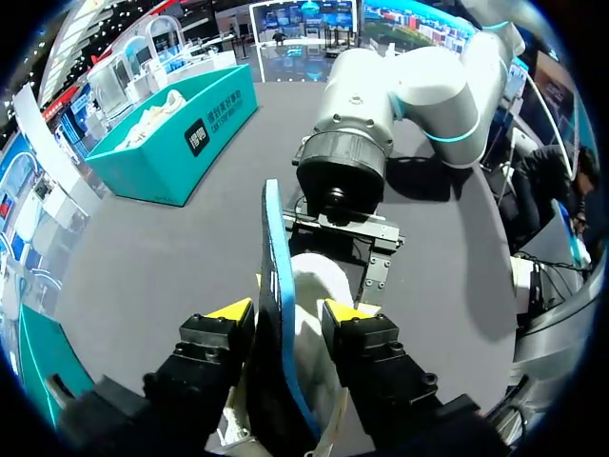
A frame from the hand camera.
Question: How far is the spot at column 218, row 193 beyond the spot at column 156, row 305 as seen from the camera, in metres? Answer in JSON.
Answer: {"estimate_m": 0.100}

Question: what depth is the spot at column 407, row 328 at
Measure in metres. Answer in JSON.
Answer: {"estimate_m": 0.189}

Question: Depth of the spot at column 196, row 111 from the viewer, in metres? Answer in JSON.
Answer: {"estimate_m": 0.277}

Question: What's the distance to the spot at column 370, row 331 from the camera position, in metres? Answer in JSON.
Answer: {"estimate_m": 0.074}

Question: Could you tell me how far apart the spot at column 196, row 111 and the spot at column 407, row 328 really are, in metres? Answer in JSON.
Answer: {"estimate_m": 0.452}

Question: What's the distance from my viewpoint to the spot at column 194, row 185, in metres? Answer in JSON.
Answer: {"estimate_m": 0.330}

Question: need distance the spot at column 194, row 185 to the spot at column 136, row 209
Measure in metres. Answer in JSON.
Answer: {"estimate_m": 0.156}

Question: What depth does the camera see the spot at column 136, row 209 at, in metres? Answer in JSON.
Answer: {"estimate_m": 0.324}

